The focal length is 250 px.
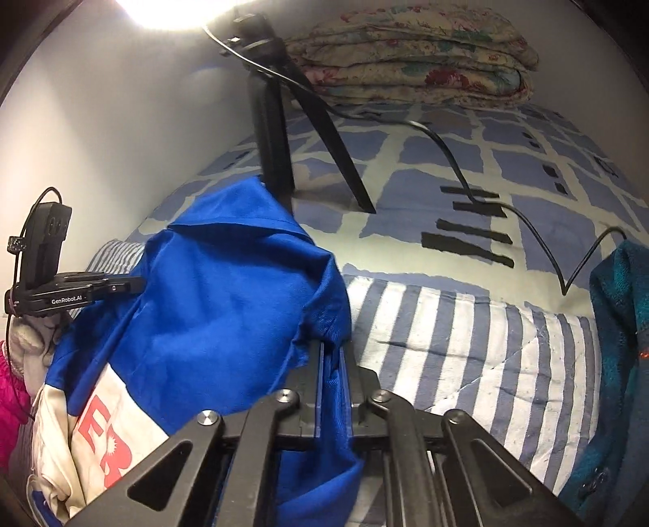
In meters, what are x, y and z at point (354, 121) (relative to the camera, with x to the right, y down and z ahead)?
(0.057, -0.292, 0.396)

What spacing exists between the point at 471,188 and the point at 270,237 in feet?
0.678

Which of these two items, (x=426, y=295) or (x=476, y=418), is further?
(x=426, y=295)

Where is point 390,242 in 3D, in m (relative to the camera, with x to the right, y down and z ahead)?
(0.048, -0.026, 0.178)

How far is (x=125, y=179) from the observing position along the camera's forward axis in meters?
0.369

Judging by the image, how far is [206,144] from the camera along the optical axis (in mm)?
522

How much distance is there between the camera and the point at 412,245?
6.71 inches

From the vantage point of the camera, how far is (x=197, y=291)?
0.138m

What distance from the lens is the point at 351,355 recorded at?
0.100 meters

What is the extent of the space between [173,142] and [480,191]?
60.9 centimetres

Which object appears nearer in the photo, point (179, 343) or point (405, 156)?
point (179, 343)

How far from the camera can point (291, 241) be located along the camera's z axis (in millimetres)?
121

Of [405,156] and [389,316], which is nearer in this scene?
[389,316]

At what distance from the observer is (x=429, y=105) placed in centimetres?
41.6

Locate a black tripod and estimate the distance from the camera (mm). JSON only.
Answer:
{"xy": [276, 134], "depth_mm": 145}

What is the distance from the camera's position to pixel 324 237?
0.193 m

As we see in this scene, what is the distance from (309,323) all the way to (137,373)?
0.419 ft

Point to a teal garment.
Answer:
(620, 365)

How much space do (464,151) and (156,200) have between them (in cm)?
60.0
